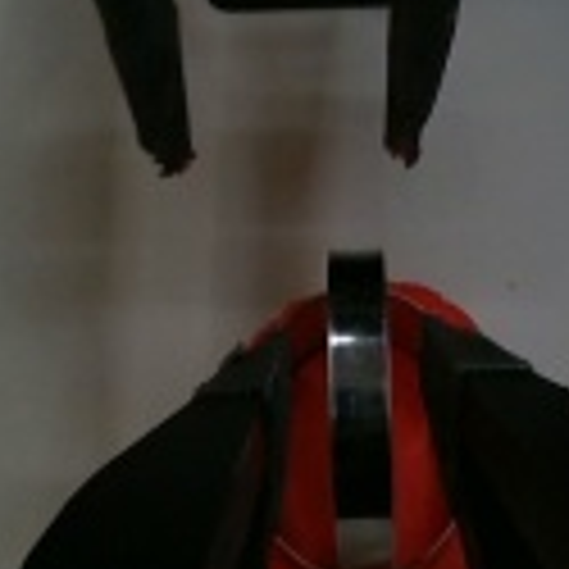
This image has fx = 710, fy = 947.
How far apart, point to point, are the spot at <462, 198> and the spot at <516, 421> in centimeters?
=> 12.5
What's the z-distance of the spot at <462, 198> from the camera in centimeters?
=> 21.5
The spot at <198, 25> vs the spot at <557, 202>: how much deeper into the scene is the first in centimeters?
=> 3.5
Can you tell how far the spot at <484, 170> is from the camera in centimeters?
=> 21.7
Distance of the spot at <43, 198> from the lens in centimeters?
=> 22.9
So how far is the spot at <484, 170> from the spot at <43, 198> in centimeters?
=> 13.9
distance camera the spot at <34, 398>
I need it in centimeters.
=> 20.8
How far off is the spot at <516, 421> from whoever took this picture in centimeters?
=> 9.7
